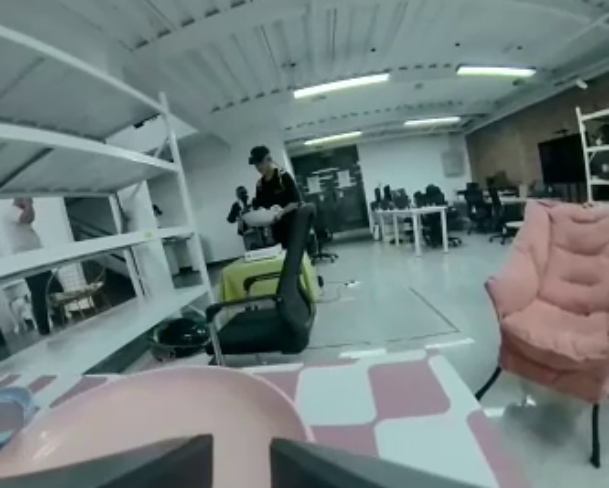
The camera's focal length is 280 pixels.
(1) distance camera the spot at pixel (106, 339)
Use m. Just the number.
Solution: 0.894
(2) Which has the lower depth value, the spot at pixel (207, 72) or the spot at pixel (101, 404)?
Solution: spot at pixel (101, 404)
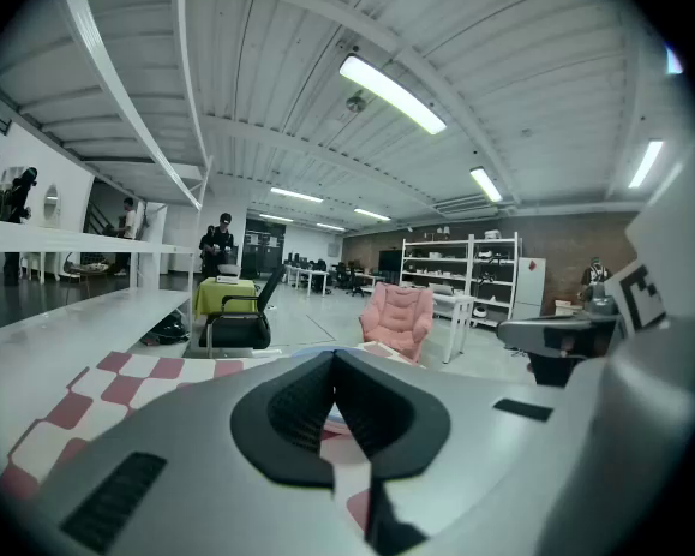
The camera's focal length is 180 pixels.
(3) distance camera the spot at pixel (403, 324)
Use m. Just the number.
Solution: 1.789
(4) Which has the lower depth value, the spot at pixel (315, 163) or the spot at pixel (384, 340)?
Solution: spot at pixel (384, 340)
